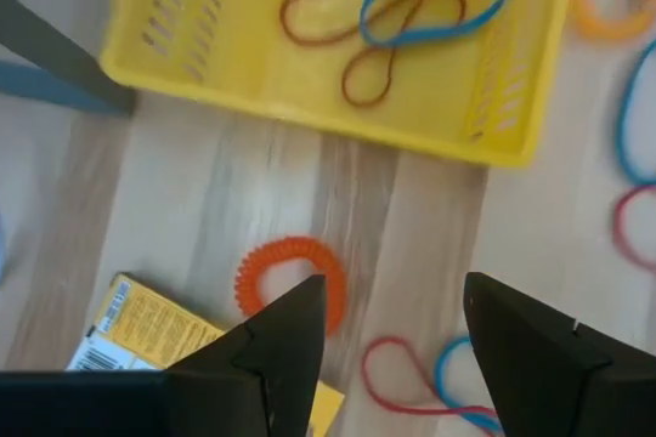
**Which side of the frame, right or left, holds the box located at [147, 333]?**
Left.

**If the yellow basket located at [204, 50] were pushed to the left in the image, would it end up nearer the photo's centre?**
No.

**Which way must the camera pan, right or left, for the yellow basket located at [204, 50] to arrive at the middle of the frame?**
Left.

